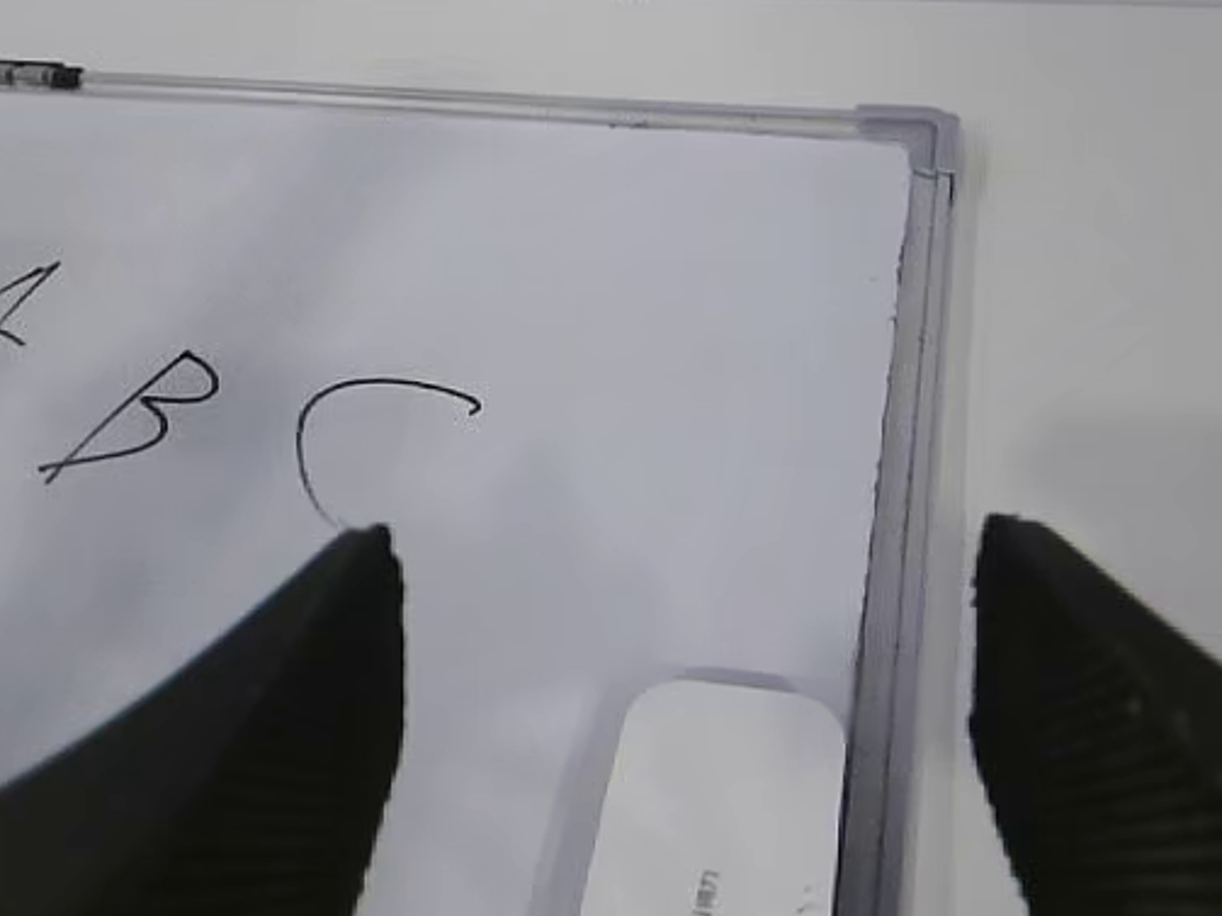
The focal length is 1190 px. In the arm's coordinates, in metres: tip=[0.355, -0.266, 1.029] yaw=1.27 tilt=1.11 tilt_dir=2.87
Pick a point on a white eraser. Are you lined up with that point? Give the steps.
White eraser: pixel (717, 841)
Spot straight below the gripper: below the image
Gap right in the image ≈ 0.003 m
Gap up in the image ≈ 0.037 m
Image right, in the arm's axes = (cos(yaw), sin(yaw)) = (cos(1.27), sin(1.27)) = (0.296, 0.955)
Image up, in the arm's axes = (-sin(yaw), cos(yaw)) = (-0.955, 0.296)
Move = gap right × image right + gap up × image up = 0.003 × (0.296, 0.955) + 0.037 × (-0.955, 0.296) = (-0.034, 0.014) m
New position = tip + move = (0.355, -0.266) + (-0.034, 0.014) = (0.321, -0.252) m
Length of the move = √((-0.034)² + 0.014²) = 0.037 m
Lined up (within 0.02 m)? 0.037 ≥ 0.02, so no
